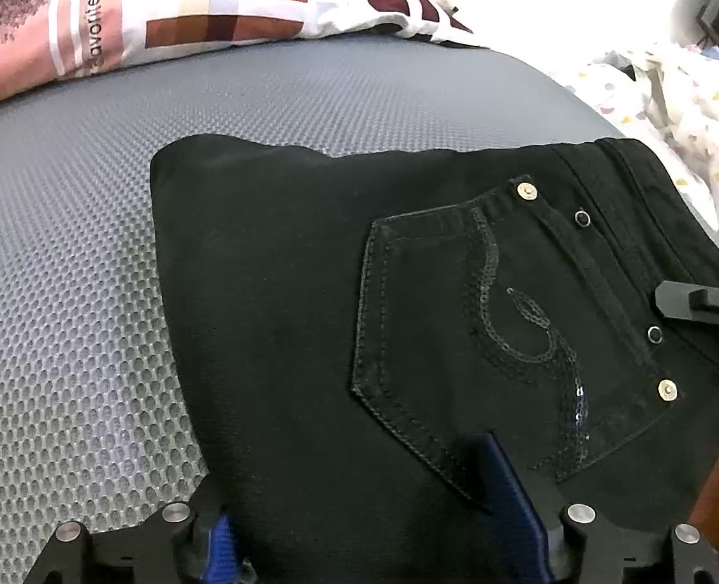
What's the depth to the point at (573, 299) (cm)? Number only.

14.3

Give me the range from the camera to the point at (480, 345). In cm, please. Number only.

12.8

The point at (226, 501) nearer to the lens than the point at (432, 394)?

Yes

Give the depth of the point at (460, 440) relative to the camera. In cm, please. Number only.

10.7

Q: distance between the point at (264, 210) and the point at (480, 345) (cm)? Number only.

9.0

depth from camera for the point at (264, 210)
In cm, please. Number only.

13.8

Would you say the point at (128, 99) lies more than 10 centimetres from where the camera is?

Yes

